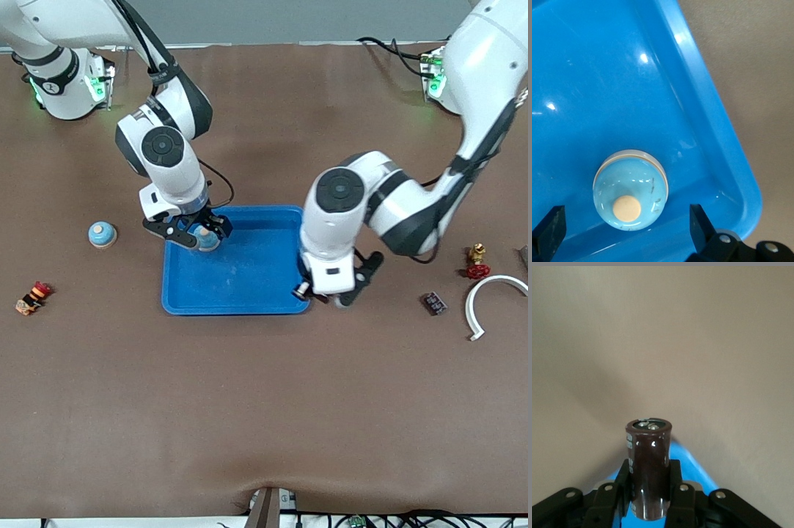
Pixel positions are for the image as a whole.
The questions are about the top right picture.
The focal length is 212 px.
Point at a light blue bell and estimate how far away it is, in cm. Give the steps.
Position in the image: (629, 190)
Opposite edges: (630, 149), (630, 231)
Span in pixels = 231 - 149 = 82 px
True span ~ 6.3 cm
Distance = focal length * true span / span in pixels = 212 * 6.3 / 82 = 16.3 cm
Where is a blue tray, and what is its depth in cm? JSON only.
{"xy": [574, 98], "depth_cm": 18.0}
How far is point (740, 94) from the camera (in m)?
0.177
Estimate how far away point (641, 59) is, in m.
0.172
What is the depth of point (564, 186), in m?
0.194
